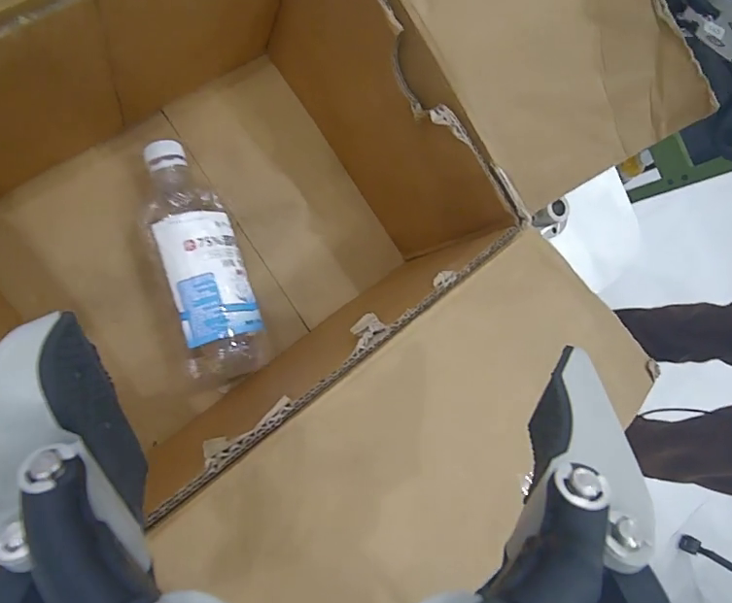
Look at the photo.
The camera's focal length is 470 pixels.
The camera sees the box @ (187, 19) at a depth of 291 mm.
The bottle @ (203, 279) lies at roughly 313 mm from the camera.
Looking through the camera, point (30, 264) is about 324 mm away.
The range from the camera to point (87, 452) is 83 mm.
